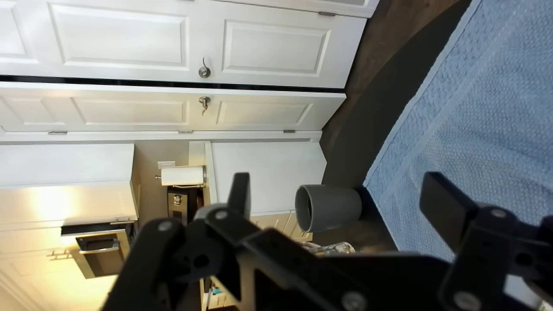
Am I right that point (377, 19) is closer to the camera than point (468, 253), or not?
no
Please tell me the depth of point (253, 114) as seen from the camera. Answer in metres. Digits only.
2.15
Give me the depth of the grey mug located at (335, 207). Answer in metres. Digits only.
0.58
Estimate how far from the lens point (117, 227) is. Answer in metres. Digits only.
2.29
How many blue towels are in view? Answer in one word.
One
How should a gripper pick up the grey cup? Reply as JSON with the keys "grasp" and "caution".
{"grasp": "close the jaws around opposite sides of the cup's body", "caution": "grip gently and keep it upright in case there is something inside"}
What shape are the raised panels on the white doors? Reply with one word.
Rectangular
